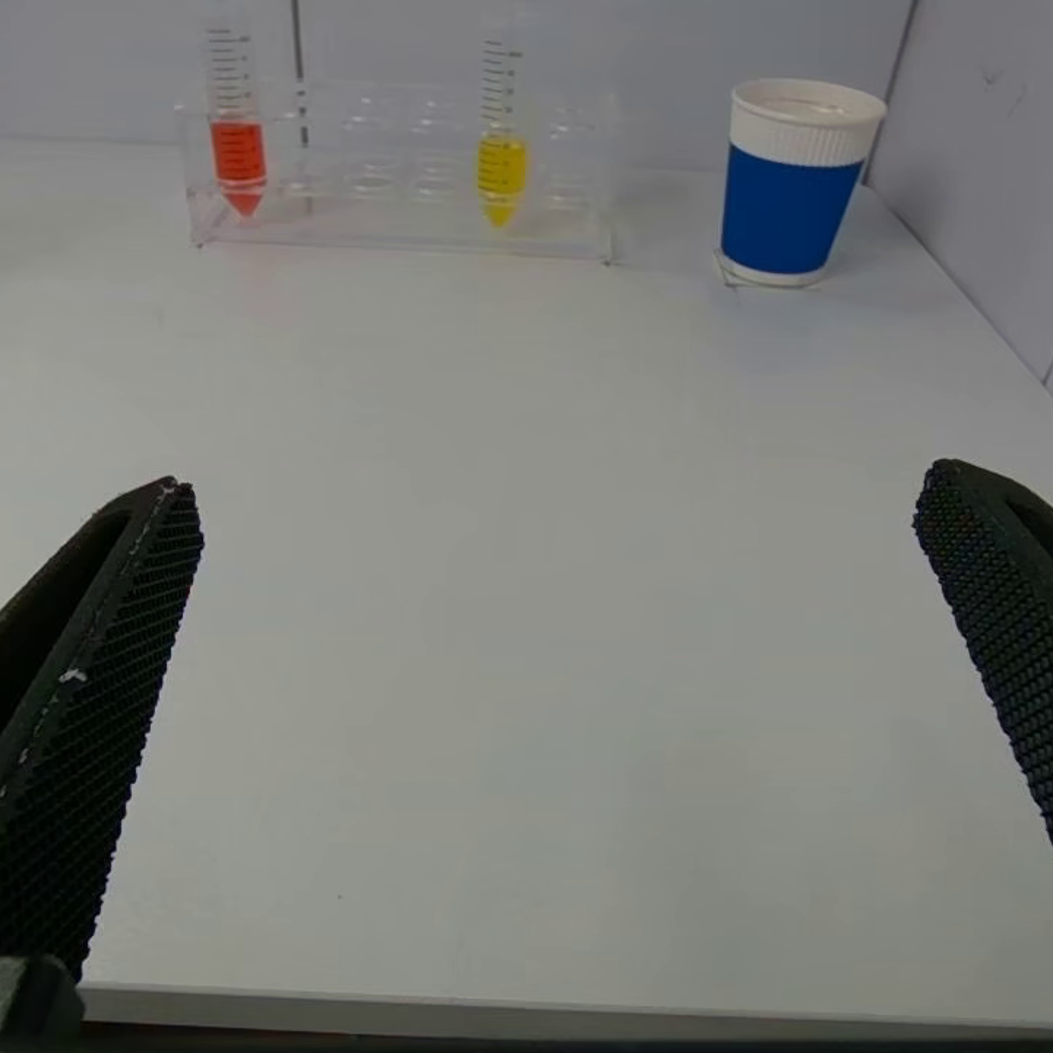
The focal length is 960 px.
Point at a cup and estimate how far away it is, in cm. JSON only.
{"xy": [806, 122], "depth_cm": 45.4}
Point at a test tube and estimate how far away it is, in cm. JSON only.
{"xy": [234, 122], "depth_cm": 51.3}
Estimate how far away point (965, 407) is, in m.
0.427
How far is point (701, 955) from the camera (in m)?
0.219
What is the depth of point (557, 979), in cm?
21.3
